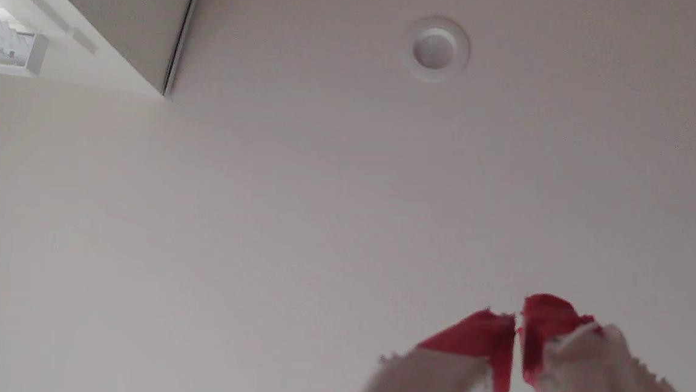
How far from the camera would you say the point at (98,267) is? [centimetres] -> 119.2 centimetres.
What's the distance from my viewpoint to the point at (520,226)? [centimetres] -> 110.1 centimetres or so.
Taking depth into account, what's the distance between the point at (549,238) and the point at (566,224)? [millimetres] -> It comes to 34 millimetres.
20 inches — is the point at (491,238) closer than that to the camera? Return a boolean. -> False
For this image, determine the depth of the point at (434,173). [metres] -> Roughly 1.134 metres.
